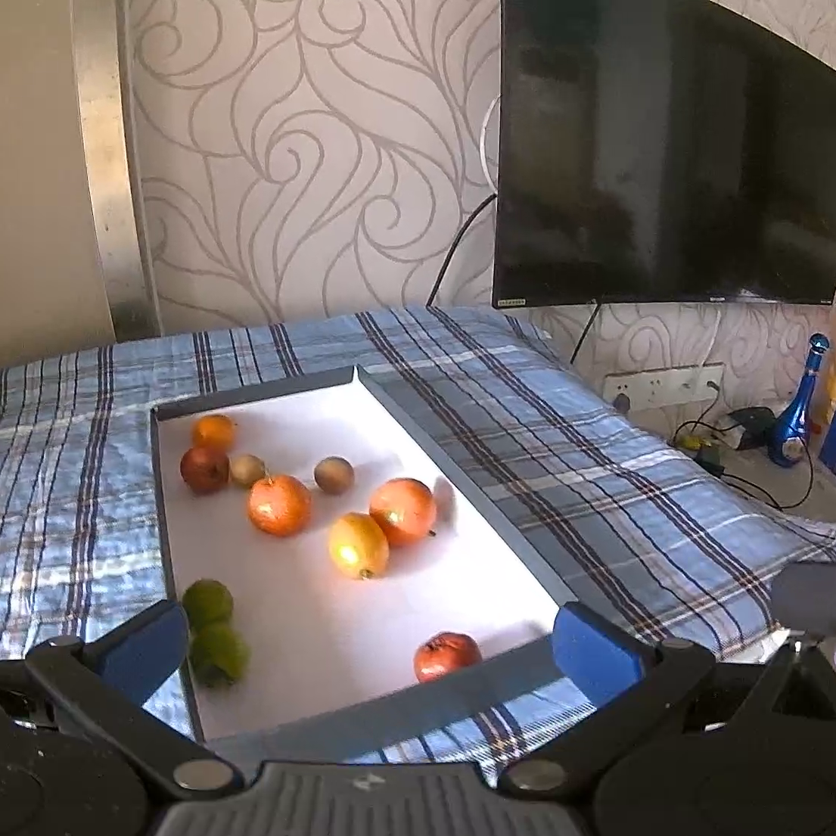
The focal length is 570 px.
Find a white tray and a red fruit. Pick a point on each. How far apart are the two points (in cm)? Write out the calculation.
White tray: pixel (333, 643), depth ≈ 28.2 cm
Red fruit: pixel (450, 650), depth ≈ 23.6 cm
Difference in the image plane ≈ 5.5 cm
Depth difference = 28.2 - 23.6 = 4.6 cm
Straight-line distance = √(difference in the image plane² + depth difference²) = √(5.5² + 4.6²) = 7.2 cm
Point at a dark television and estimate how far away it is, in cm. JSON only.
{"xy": [677, 151], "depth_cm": 67.8}
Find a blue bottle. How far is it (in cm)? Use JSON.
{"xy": [787, 439], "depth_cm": 102.7}
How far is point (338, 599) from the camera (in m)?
0.306
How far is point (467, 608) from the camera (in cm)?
29.7
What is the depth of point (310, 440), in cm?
44.4
